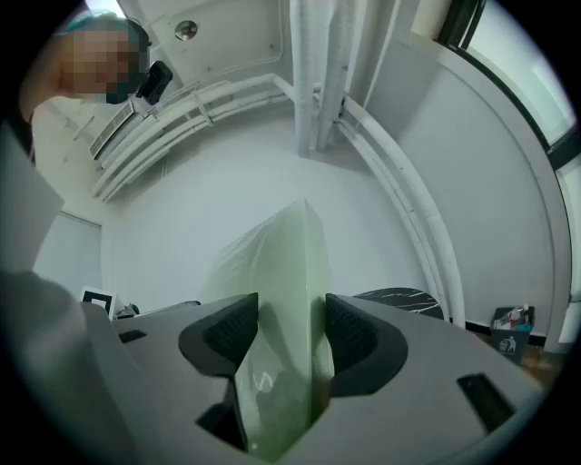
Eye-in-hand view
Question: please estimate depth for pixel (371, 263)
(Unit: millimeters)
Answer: Pixel (371, 263) sits about 946 mm away.

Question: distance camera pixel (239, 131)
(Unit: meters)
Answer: Depth: 1.378 m.

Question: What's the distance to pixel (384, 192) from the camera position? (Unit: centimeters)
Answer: I'd estimate 108.4 cm.

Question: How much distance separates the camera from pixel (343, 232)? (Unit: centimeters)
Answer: 102.3 cm from the camera.

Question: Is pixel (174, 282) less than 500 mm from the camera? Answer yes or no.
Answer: No

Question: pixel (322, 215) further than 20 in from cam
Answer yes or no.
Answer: Yes

